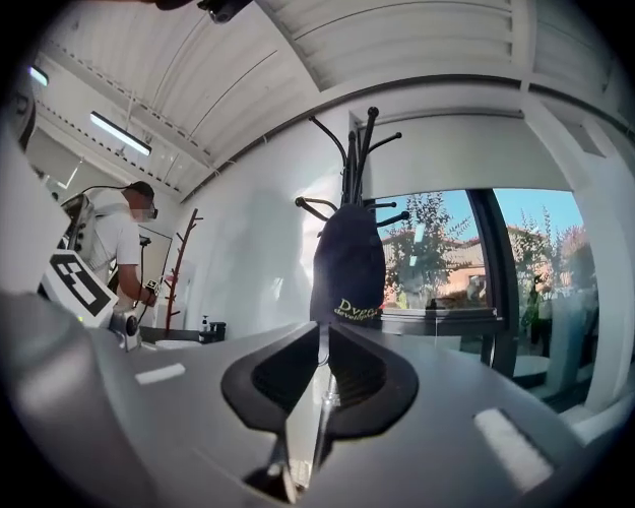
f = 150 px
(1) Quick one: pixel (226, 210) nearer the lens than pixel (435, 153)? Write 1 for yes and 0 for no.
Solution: 0
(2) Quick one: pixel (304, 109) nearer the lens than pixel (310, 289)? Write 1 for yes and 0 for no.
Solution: 0
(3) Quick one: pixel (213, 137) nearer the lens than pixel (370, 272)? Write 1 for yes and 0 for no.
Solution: 0
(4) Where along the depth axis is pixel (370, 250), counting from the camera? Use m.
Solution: about 0.215 metres
